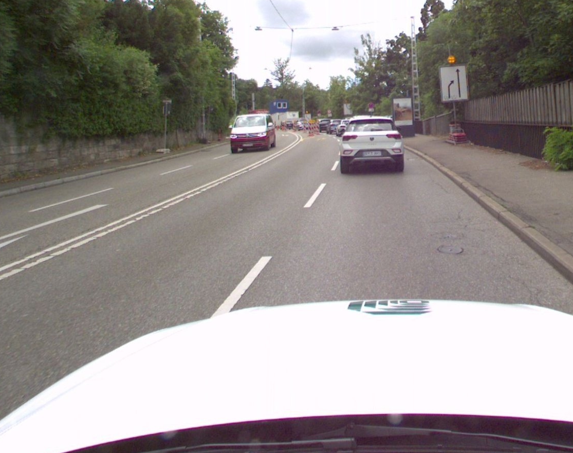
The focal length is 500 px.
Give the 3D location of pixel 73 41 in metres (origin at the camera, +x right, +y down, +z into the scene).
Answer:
(-7.15, -6.32, 17.81)

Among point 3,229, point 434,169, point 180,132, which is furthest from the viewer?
point 180,132

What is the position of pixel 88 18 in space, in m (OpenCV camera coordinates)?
(-7.10, -7.49, 18.63)

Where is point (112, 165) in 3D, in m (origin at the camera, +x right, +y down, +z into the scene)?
(-6.69, -2.55, 21.43)

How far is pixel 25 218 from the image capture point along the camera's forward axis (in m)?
9.83

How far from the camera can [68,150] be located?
2057cm

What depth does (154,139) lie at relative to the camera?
29062mm

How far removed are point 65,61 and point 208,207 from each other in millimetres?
12064

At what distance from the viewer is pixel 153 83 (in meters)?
27.6

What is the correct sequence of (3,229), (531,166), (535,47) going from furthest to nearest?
(535,47) > (531,166) > (3,229)

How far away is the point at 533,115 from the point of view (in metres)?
12.7

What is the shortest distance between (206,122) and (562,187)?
36048mm

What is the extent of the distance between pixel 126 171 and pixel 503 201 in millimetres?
15395

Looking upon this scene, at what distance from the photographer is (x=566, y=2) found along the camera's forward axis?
13454 millimetres

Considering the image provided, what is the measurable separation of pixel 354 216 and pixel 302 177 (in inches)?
206

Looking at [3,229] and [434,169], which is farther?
[434,169]

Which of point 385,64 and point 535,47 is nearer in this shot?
point 535,47

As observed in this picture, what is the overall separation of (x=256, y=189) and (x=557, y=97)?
7452 mm

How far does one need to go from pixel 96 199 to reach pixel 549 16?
48.2ft

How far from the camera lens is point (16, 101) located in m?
17.2

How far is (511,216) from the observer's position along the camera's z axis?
634 centimetres

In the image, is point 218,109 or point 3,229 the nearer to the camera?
point 3,229

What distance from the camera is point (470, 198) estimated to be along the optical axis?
860 centimetres
